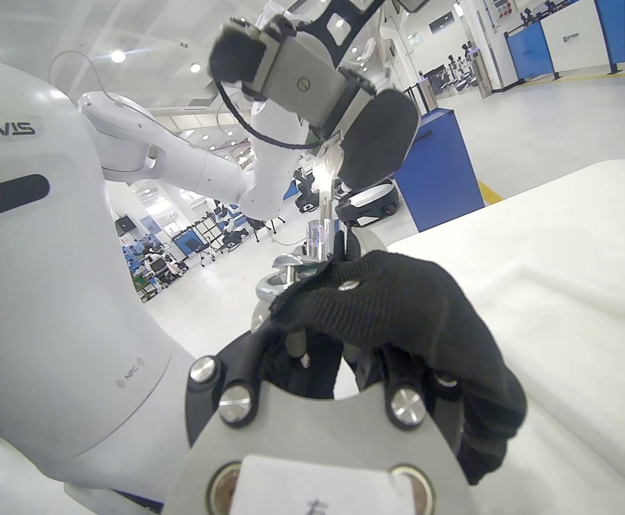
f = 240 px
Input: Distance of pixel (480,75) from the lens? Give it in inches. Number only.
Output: 184.5
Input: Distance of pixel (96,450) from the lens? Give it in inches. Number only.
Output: 9.1
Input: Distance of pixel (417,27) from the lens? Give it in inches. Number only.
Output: 205.4
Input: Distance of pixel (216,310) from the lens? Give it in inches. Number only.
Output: 113.3
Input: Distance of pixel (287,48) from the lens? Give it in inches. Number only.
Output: 5.2
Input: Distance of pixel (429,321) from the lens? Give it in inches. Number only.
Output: 2.4
